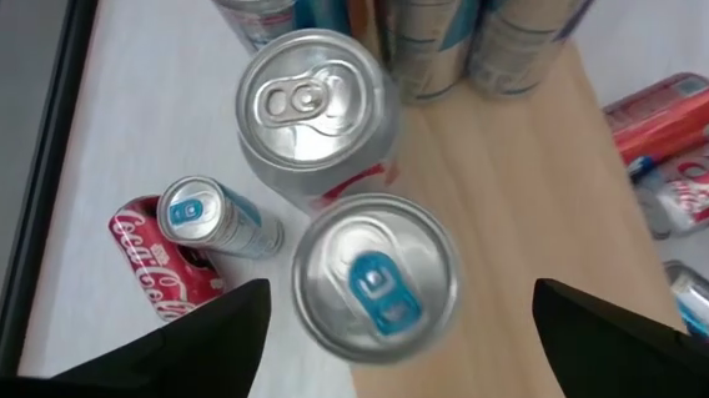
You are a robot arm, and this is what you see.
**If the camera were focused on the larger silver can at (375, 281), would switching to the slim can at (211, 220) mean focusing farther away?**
yes

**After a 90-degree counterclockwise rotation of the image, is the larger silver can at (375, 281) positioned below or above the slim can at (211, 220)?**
above

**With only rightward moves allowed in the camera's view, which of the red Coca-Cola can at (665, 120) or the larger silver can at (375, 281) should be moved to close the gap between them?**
the larger silver can

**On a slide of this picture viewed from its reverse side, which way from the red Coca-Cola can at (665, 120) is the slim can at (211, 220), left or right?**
right

